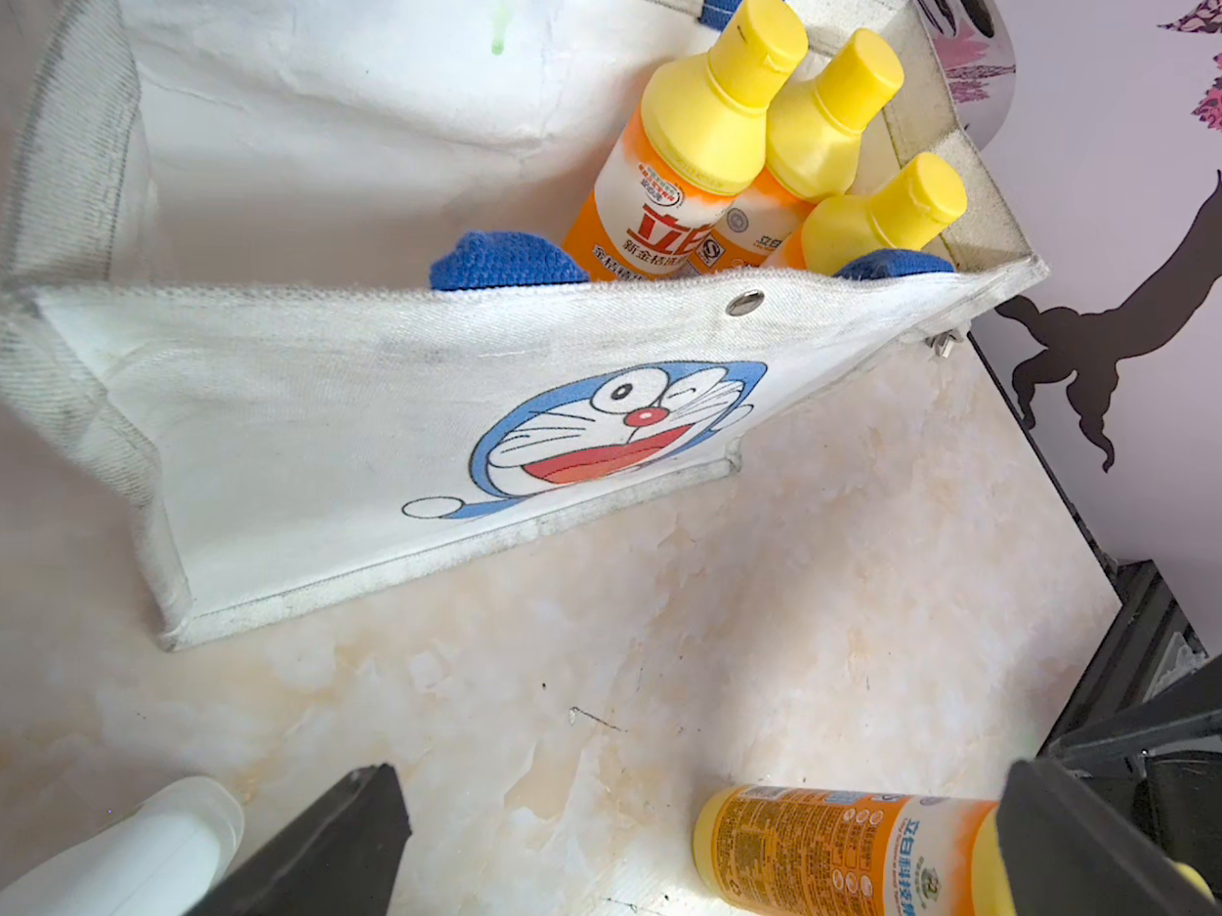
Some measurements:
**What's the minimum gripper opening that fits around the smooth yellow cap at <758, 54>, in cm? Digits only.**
2.7

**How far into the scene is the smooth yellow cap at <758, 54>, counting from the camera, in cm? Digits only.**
22.6

